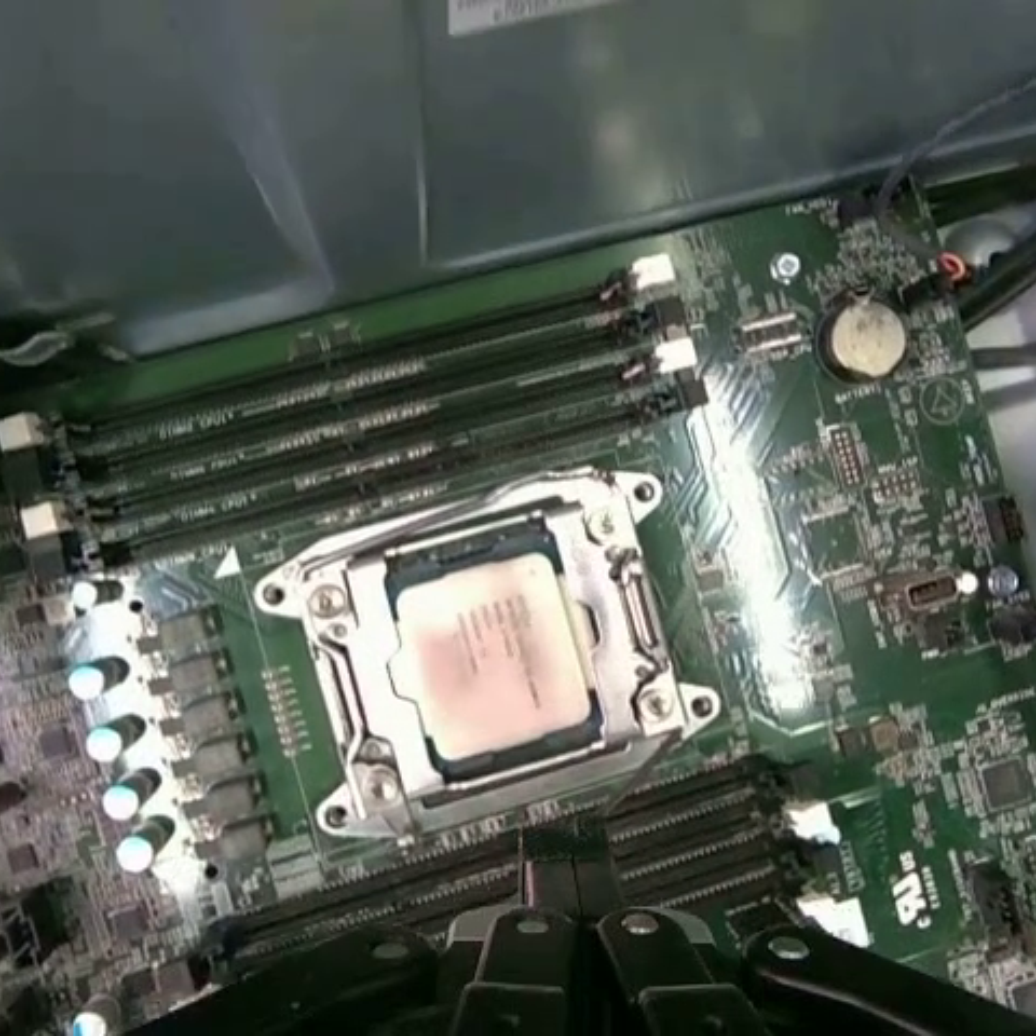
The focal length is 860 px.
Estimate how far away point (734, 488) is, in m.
0.219
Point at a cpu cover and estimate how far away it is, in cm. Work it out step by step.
Location: (614, 624)
Edge pixels: (327, 699), (655, 607)
Size in the image = √((655 - 327)² + (699 - 607)²) = 341 px
True size ≈ 8.2 cm
Distance from the camera = focal length · true size / size in the image = 860 · 8.2 / 341 = 20.7 cm
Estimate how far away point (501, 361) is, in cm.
21.0
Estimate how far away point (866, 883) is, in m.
0.220
